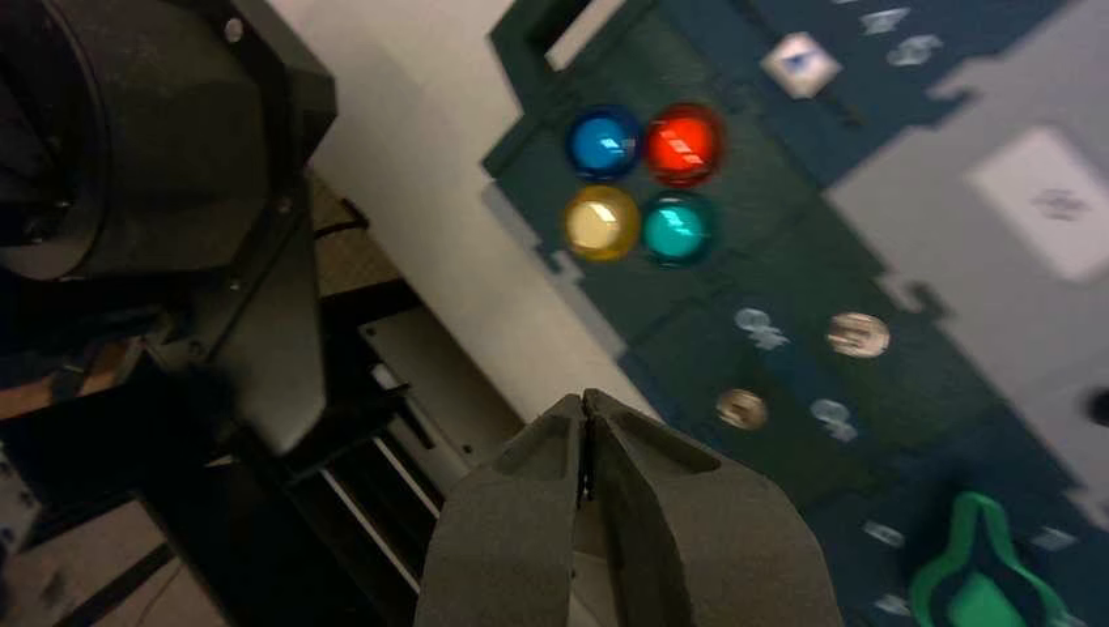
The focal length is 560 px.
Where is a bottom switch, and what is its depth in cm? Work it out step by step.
Pixel: (743, 409)
Opposite edges: (719, 397), (766, 421)
Span in pixels = sqrt((766 - 719)^2 + (421 - 397)^2) = 53 px
Actual span ≈ 2.1 cm
Depth = focal length * actual span / span in pixels = 560 * 2.1 / 53 = 22.2 cm
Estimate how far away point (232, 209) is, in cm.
26.5
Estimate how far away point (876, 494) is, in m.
0.22
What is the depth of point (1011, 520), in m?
0.21
